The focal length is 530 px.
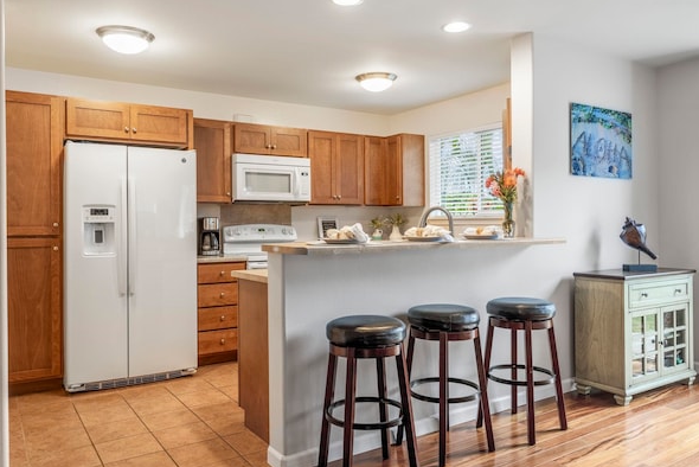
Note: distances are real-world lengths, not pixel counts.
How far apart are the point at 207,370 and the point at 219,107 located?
2.50 m

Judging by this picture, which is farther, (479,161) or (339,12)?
(479,161)

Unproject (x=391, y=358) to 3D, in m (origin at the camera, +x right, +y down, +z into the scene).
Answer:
(0.23, 0.69, 2.95)

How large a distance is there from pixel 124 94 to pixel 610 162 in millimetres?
4087

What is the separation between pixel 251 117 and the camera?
530cm

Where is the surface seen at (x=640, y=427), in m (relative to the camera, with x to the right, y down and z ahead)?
(1.67, 1.11, 3.06)

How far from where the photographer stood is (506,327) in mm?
2956

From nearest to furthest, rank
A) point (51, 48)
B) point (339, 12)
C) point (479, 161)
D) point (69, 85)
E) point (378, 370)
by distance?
point (378, 370) < point (339, 12) < point (51, 48) < point (69, 85) < point (479, 161)

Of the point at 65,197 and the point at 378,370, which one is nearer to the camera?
the point at 378,370

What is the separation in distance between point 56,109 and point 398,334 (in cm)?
315

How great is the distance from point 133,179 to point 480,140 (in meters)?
3.23

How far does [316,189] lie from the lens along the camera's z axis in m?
5.47

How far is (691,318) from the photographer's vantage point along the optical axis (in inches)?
152

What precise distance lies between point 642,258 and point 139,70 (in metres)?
4.37

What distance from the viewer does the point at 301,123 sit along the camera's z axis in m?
5.70

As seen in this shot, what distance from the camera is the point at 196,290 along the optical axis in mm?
4305

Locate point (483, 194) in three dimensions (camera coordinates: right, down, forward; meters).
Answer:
(1.33, -0.38, 5.23)

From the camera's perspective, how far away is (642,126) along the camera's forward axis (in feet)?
14.0

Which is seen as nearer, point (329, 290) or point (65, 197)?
point (329, 290)

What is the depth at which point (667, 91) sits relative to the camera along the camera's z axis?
433 centimetres

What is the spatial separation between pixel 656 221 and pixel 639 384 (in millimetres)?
1543

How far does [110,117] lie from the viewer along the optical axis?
409 cm

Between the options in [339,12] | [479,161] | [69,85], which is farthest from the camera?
[479,161]
